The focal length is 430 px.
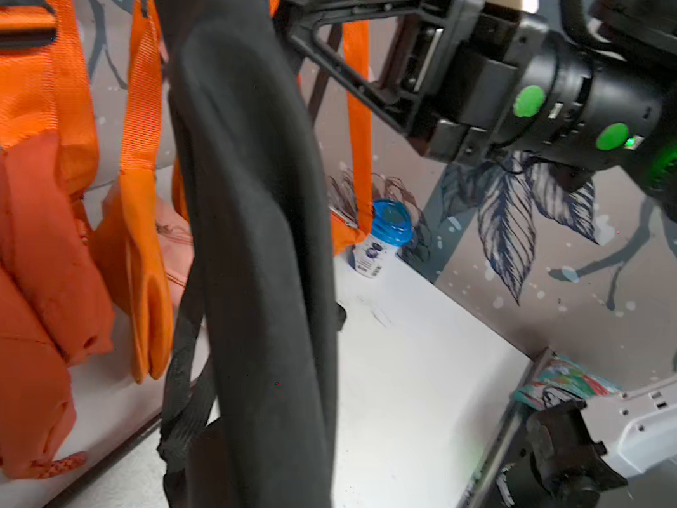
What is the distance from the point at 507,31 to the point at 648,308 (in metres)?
0.634

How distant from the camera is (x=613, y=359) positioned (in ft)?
2.447

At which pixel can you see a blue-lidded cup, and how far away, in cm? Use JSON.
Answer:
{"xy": [387, 233], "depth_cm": 70.5}

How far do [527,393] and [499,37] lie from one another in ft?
1.935

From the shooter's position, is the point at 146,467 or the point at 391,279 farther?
the point at 391,279

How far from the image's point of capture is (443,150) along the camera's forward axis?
22.3cm

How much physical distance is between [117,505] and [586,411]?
19.15 inches

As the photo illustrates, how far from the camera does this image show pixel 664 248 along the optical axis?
64.9 centimetres

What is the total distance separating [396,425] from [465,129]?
0.446 metres

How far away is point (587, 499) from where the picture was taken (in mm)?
468

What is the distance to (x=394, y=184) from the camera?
2.827 feet

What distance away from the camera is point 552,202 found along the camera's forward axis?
707 mm

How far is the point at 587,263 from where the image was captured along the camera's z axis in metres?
0.712

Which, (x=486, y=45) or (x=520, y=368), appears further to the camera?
(x=520, y=368)

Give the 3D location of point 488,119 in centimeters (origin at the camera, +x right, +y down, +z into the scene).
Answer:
(6.8, -5.8, 21.7)

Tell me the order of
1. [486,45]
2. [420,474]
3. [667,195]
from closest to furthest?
[486,45] < [667,195] < [420,474]

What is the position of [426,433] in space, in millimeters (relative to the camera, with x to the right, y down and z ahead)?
(114, 227, 583)

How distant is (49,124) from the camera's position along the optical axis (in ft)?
0.748
